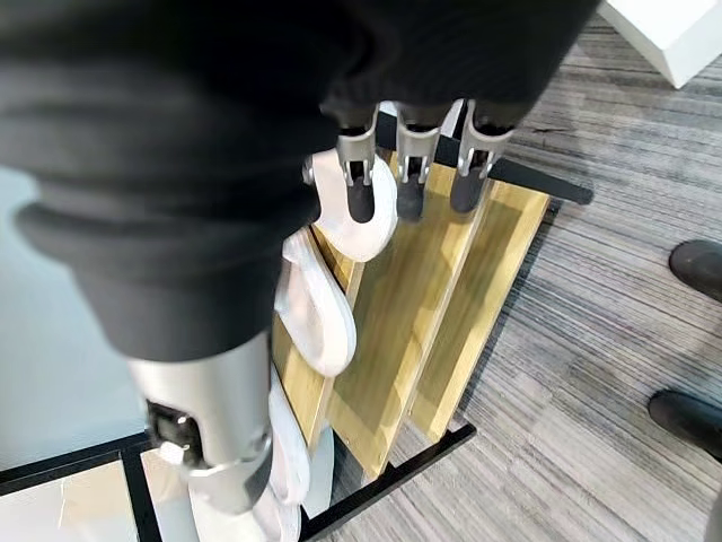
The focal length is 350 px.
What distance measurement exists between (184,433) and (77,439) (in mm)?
573

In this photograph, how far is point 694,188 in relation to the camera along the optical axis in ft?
1.557

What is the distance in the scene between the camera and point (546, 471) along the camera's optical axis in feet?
2.102

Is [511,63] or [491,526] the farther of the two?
[491,526]

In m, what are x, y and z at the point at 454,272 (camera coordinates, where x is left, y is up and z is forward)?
(-0.140, 0.017, 0.455)

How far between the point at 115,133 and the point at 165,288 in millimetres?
20

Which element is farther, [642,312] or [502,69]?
[642,312]

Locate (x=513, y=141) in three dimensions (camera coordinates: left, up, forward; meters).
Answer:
(-0.306, 0.262, 0.649)

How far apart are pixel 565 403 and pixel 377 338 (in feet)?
1.153

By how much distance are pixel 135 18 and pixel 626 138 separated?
68.5cm

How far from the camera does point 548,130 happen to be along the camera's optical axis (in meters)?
0.605

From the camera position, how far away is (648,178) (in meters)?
0.512

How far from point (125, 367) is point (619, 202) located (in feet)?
2.460

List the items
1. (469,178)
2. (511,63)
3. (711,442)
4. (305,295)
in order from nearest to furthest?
(511,63) → (469,178) → (305,295) → (711,442)

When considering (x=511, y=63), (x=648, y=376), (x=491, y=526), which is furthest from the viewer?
(x=491, y=526)

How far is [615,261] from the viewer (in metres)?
0.548

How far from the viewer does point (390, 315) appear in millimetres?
537

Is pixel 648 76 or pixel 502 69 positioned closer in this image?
pixel 502 69

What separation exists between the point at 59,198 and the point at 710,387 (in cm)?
69.9

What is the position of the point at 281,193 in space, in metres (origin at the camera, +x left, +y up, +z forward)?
(0.010, 0.014, 0.055)

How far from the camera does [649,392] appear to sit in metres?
0.526

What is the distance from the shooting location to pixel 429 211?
47.3 centimetres

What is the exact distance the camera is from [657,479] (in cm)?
52.3
